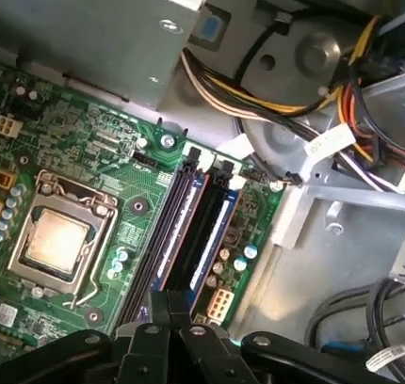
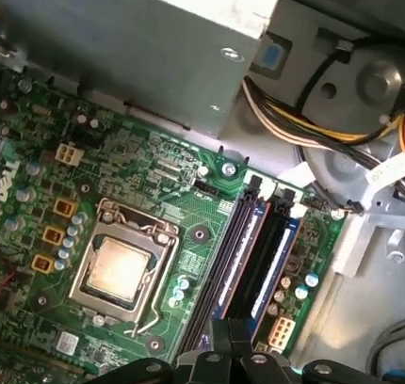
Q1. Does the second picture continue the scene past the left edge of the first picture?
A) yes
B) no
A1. A) yes

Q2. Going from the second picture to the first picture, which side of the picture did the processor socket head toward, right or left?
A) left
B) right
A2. A) left

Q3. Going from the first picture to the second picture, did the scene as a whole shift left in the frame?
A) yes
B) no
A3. B) no

